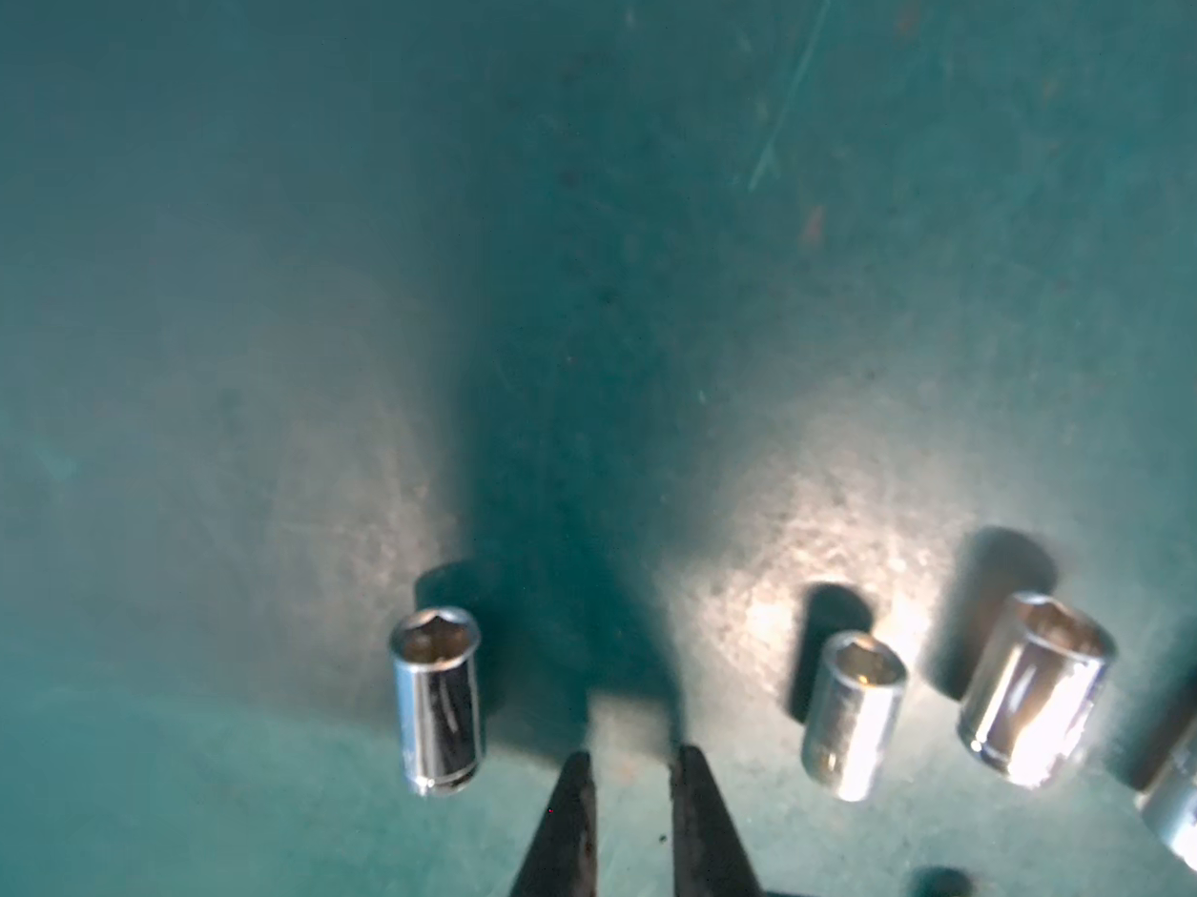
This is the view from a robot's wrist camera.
Prompt: Someone directly behind the camera, looking where it looks, wants to face the shiny socket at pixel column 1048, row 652. Should they turn right or left?
Response: right

Prompt: Which of the image's two halves, left or right, should you print if you want the shiny socket out of the print?
Response: left

